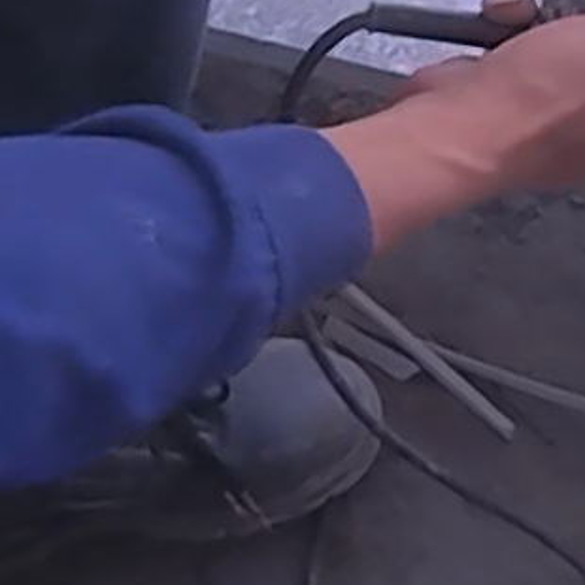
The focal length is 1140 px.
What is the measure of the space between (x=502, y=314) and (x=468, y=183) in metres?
0.36

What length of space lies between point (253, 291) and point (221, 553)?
1.110ft

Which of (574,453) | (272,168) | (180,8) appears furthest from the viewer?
(574,453)

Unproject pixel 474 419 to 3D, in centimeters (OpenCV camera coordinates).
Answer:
(11.0, 7.7, 67.9)

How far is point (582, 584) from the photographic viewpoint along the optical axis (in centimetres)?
60.5

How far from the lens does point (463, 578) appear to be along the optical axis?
2.019ft

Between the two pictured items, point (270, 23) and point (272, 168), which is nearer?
point (272, 168)

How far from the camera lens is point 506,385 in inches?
27.09

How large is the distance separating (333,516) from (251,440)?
77 millimetres

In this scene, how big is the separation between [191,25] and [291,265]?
17.0cm

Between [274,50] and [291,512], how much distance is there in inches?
9.91

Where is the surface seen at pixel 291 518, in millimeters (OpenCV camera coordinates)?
(0, 130, 648)

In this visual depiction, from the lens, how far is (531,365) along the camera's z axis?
69.9cm

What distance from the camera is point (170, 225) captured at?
0.33 meters

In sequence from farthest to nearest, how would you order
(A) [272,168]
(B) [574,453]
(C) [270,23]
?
(B) [574,453]
(C) [270,23]
(A) [272,168]

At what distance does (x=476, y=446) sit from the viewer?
2.194 ft

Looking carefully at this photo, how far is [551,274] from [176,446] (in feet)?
0.98

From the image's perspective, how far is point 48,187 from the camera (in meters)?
0.33

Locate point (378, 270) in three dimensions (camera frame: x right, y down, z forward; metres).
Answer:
(0.057, -0.014, 0.749)

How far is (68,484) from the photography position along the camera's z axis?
1.886ft

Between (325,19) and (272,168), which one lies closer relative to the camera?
(272,168)

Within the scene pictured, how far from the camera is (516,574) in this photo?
2.017ft
